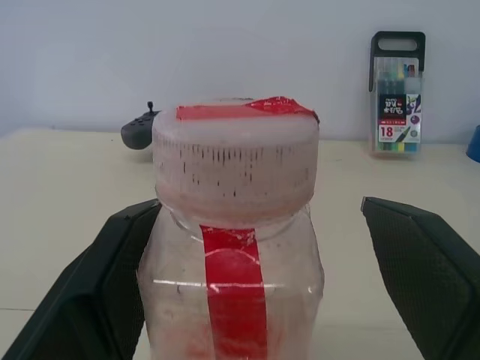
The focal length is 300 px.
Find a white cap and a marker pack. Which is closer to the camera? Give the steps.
White cap: at (235, 161), depth ≈ 6.1 cm
Marker pack: at (395, 79), depth ≈ 46.5 cm
Depths: 6.1 < 46.5
Closer to the camera: white cap
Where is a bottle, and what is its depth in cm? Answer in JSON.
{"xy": [230, 273], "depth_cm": 6.8}
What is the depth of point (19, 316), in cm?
19.8
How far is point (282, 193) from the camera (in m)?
0.066
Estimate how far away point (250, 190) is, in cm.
6.4
